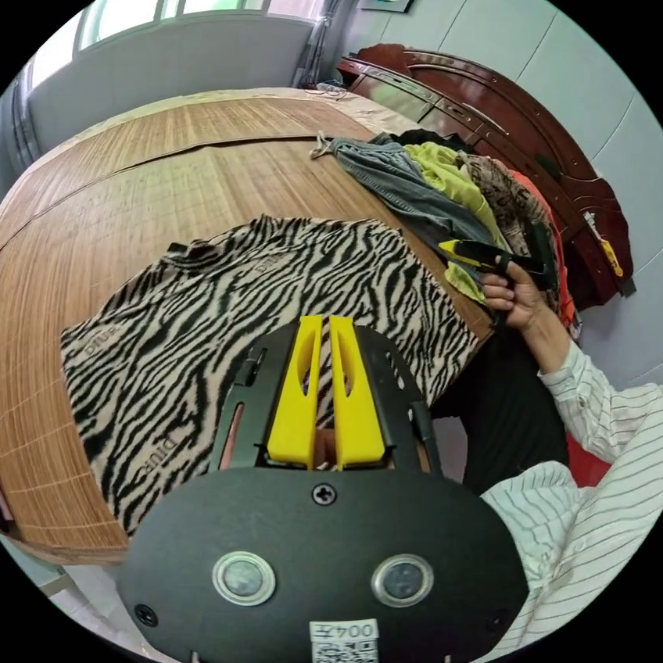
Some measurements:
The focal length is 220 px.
the depth at the spot at pixel (201, 240)? 33.0 centimetres.
In terms of distance from the camera, does the spot at pixel (384, 443) exceed the spot at pixel (206, 229)? (Y/N) N.
How far does the camera sit from the spot at pixel (495, 363)? 42.0 centimetres.
is the spot at pixel (236, 270) further away than 61 centimetres from cam
(Y/N) N.
Estimate the camera's range to the spot at pixel (464, 293). 46.8 centimetres.
For this image, determine the depth of the spot at pixel (406, 186). 46.5 centimetres.
